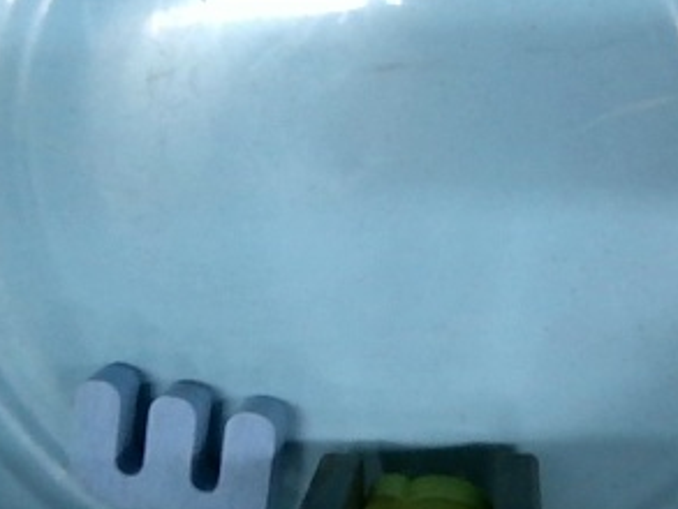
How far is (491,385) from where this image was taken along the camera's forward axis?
15.7 centimetres

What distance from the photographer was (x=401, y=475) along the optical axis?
157 mm

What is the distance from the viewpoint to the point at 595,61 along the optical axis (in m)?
0.140

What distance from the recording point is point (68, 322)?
0.563ft

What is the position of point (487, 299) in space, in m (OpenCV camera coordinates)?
(0.026, 0.008, 0.154)

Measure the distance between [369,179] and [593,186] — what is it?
3.8 cm

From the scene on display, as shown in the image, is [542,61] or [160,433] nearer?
[542,61]

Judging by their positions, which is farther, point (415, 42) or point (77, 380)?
point (77, 380)

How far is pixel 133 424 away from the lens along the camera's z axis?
171mm

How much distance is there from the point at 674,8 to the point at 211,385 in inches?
4.08

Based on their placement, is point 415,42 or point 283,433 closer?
point 415,42

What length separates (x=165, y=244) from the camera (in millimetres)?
164

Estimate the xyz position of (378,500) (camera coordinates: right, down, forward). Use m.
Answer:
(0.007, 0.040, 0.150)

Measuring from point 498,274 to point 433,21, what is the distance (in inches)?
1.72

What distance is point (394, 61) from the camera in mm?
147

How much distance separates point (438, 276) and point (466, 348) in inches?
0.54

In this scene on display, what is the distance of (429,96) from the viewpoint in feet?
0.484

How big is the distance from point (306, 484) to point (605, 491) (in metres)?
0.054

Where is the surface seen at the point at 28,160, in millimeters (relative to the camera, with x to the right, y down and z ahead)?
(-53, -17, 165)

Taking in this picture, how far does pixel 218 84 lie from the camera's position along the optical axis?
0.155 meters

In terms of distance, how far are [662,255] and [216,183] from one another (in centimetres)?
7.7
